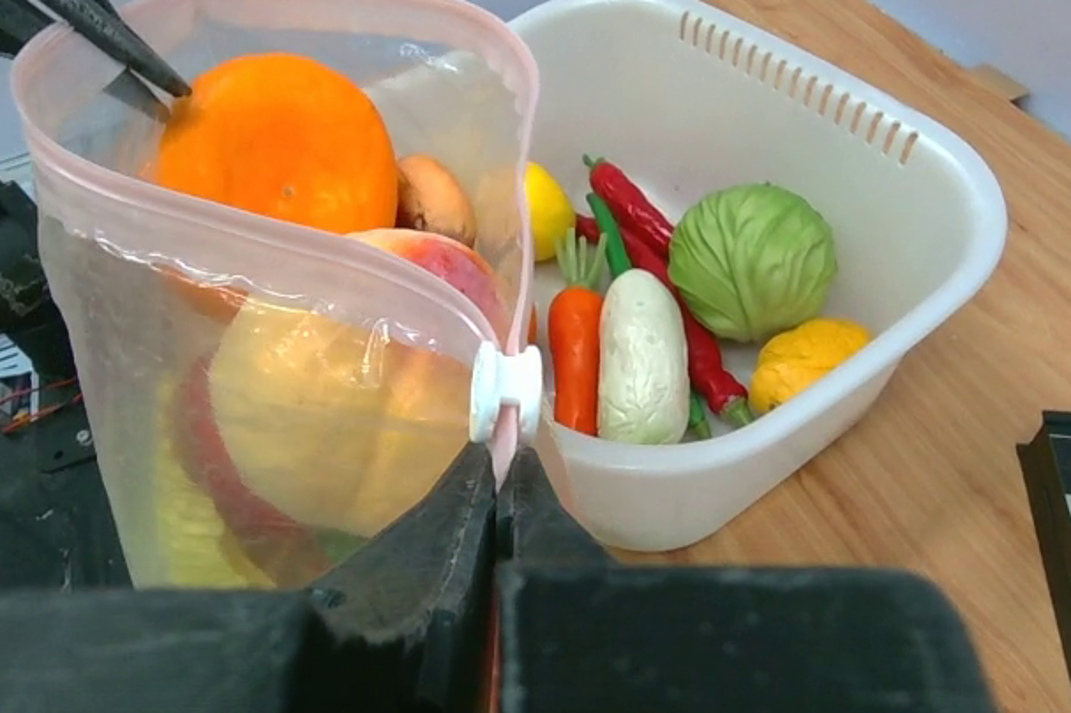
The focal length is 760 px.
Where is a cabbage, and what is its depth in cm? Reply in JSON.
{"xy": [750, 242], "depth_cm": 43.5}
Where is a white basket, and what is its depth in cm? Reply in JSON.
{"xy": [681, 96], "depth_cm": 52.4}
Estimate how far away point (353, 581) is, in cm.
8.1
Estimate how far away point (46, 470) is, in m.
0.502
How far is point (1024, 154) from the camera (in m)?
0.590
